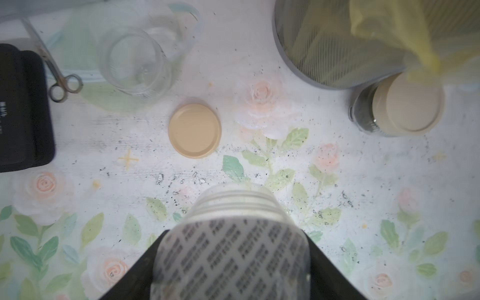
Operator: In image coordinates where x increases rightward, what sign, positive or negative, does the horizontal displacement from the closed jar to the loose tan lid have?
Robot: negative
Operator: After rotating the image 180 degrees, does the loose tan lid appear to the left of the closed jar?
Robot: no
